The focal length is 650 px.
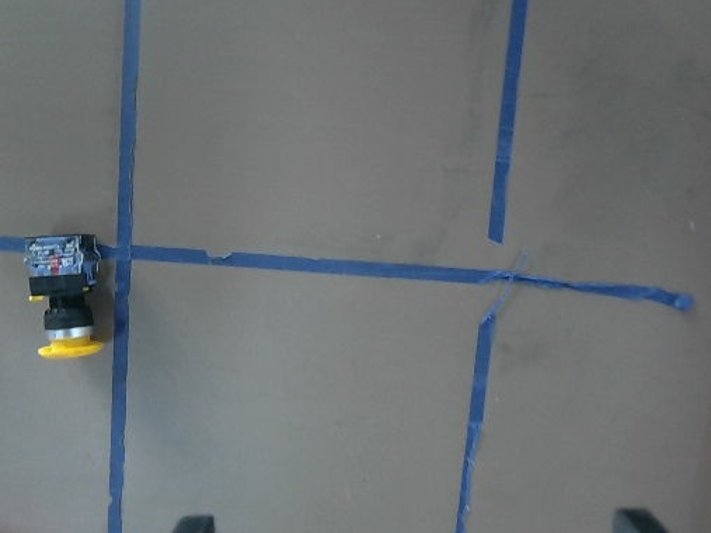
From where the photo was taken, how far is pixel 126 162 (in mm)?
424

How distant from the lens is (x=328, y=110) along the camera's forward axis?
41.9 centimetres

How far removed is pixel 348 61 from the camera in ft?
1.36

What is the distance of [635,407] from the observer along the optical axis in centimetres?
43.7

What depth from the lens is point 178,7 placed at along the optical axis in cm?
41.3

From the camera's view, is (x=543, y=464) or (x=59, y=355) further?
(x=543, y=464)

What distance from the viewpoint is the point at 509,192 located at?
16.67 inches

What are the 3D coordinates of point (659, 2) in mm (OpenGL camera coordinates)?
(190, 165, -410)

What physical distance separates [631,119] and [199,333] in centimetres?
31.3

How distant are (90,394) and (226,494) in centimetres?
11.5

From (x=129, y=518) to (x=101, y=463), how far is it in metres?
0.04

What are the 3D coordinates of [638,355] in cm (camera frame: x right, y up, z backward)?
(19.0, -6.0, -43.4)

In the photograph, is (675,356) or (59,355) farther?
(675,356)

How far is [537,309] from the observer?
431 millimetres

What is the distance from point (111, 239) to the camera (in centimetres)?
42.9

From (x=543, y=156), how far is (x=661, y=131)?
0.08 metres

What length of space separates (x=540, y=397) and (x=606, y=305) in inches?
2.98

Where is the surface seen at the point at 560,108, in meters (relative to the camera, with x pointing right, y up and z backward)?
(0.130, 0.100, -0.418)

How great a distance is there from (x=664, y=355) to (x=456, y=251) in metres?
0.16

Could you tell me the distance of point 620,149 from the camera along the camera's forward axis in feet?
1.38

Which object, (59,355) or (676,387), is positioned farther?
(676,387)
